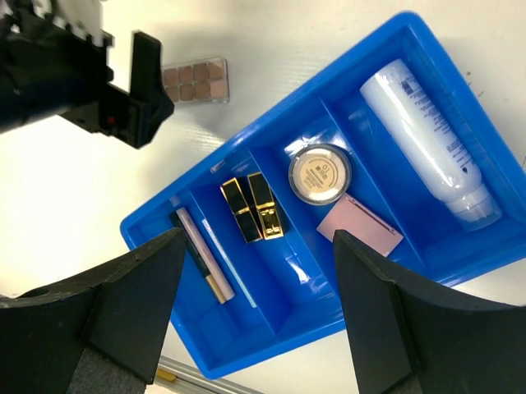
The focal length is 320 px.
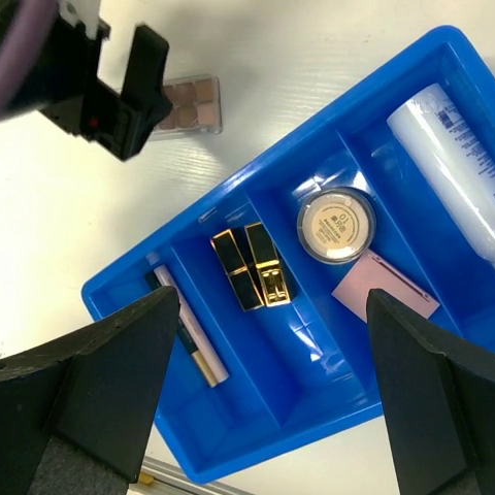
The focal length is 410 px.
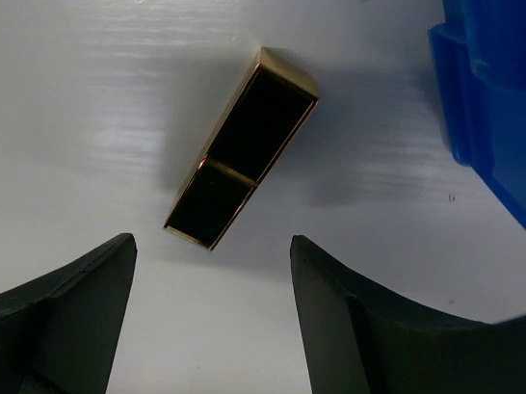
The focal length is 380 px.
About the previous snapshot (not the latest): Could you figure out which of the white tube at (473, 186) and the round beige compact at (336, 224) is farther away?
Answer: The round beige compact
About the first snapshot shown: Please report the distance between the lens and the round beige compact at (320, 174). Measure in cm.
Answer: Approximately 32.1 centimeters
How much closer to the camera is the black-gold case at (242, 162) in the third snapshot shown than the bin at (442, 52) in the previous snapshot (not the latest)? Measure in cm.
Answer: 11.0 centimeters
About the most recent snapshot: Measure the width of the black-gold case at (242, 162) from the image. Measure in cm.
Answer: Approximately 2.3 centimeters
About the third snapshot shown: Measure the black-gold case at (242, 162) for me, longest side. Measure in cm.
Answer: Approximately 7.6 centimeters
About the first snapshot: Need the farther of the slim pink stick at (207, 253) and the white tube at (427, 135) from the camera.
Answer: The slim pink stick
